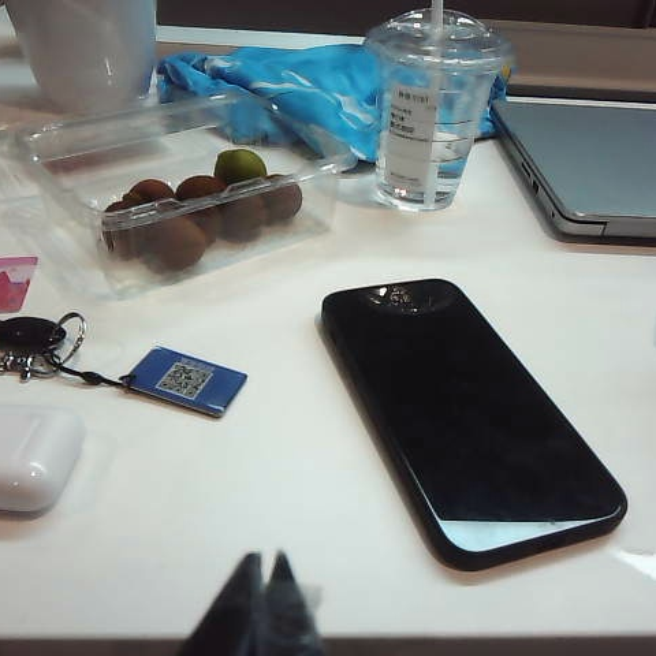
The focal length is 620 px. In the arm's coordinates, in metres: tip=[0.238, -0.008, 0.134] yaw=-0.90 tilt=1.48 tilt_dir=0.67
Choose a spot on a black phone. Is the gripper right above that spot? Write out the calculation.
Black phone: pixel (469, 414)
Spot straight below the gripper: below the image
Error right in the image: about 0.073 m
Error up in the image: about 0.147 m
Image right, in the arm's axes = (cos(yaw), sin(yaw)) = (cos(-0.90), sin(-0.90)) = (0.622, -0.783)
Image up, in the arm's axes = (-sin(yaw), cos(yaw)) = (0.783, 0.622)
Move = error right * image right + error up * image up = 0.073 * (0.622, -0.783) + 0.147 * (0.783, 0.622) = (0.161, 0.034) m
Goal = tip + move = (0.238, -0.008) + (0.161, 0.034) = (0.399, 0.026) m
Distance to move = sqrt(0.161^2 + 0.034^2) = 0.165 m
Lined up (within 0.02 m)? 0.165 >= 0.02, so no
